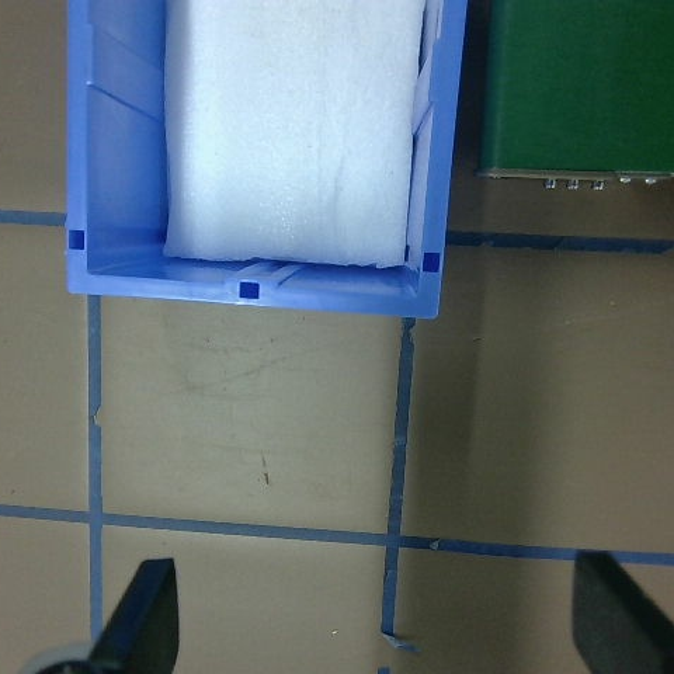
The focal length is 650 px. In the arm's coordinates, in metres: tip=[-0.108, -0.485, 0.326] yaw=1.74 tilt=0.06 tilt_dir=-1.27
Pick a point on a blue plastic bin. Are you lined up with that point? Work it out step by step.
Blue plastic bin: at (117, 225)
Spot straight below the gripper: (366, 361)
Offset right in the image: about -0.145 m
Offset up in the image: about 0.100 m
Image right, in the arm's axes = (cos(yaw), sin(yaw)) = (cos(1.74), sin(1.74)) = (-0.168, 0.986)
Image up, in the arm's axes = (-sin(yaw), cos(yaw)) = (-0.986, -0.168)
Move = offset right * image right + offset up * image up = -0.145 * (-0.168, 0.986) + 0.100 * (-0.986, -0.168) = (-0.074, -0.160) m
Target = tip + move = (-0.108, -0.485) + (-0.074, -0.160) = (-0.182, -0.645) m
Length of the move = sqrt((-0.074)^2 + (-0.160)^2) = 0.176 m
Lined up (within 0.02 m)? 0.176 >= 0.02, so no
